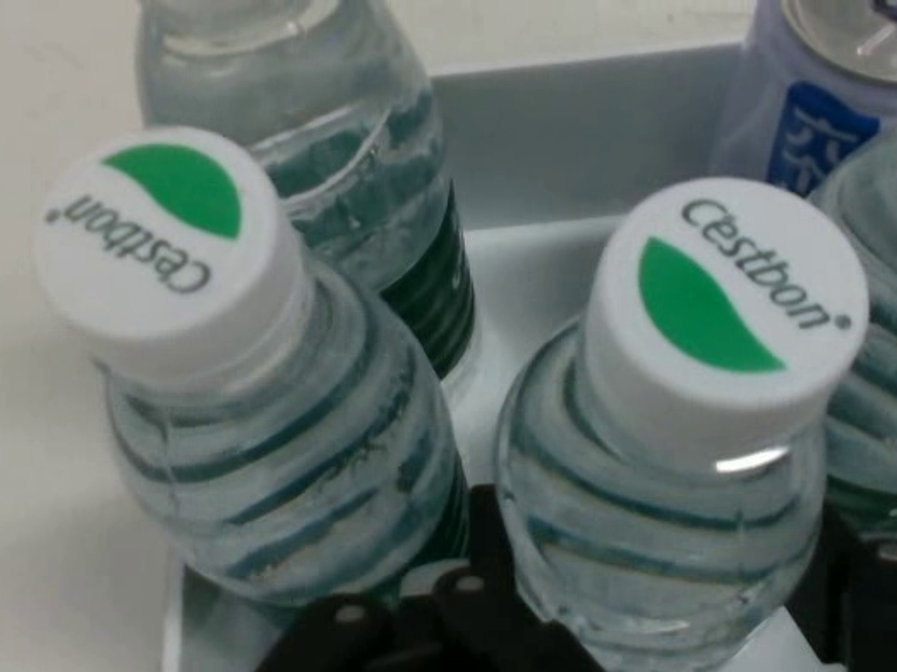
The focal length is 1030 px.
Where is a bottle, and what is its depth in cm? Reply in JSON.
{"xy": [276, 412], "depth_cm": 15.1}
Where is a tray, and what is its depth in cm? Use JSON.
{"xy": [559, 144], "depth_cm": 30.7}
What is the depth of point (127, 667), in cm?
30.2
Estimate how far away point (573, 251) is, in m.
0.342
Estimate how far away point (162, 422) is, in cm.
14.7
